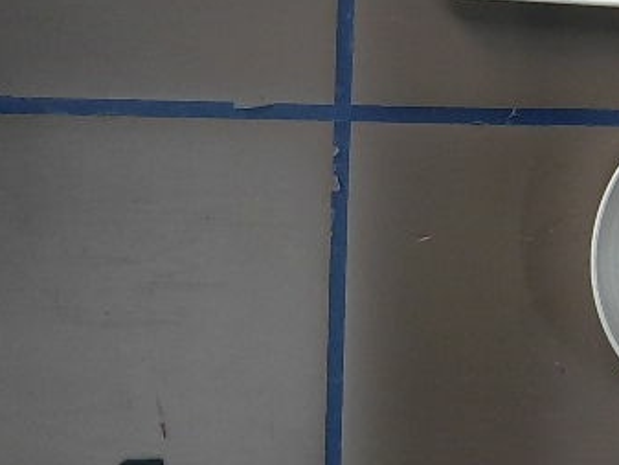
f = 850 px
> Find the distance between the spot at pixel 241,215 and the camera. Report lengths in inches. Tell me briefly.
Depth: 20.3 inches.
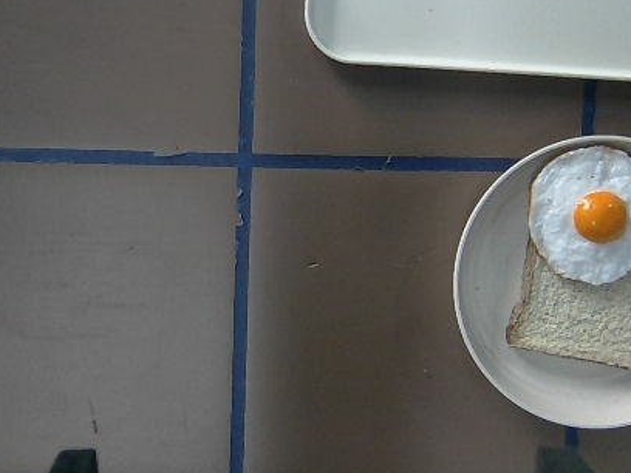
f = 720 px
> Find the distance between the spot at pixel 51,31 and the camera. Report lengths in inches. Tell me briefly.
Depth: 19.2 inches.
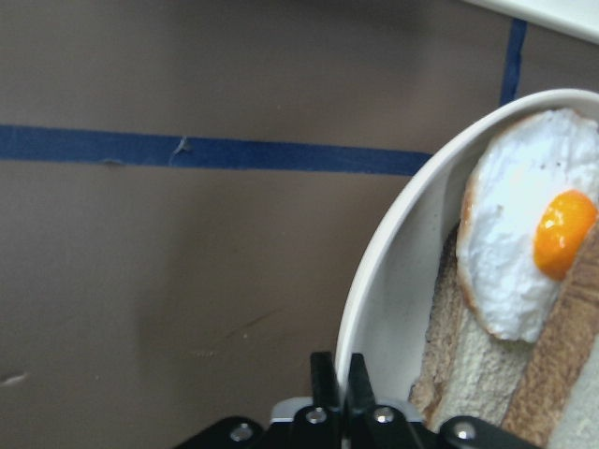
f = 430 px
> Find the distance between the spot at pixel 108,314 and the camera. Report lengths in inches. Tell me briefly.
Depth: 5.8 inches.
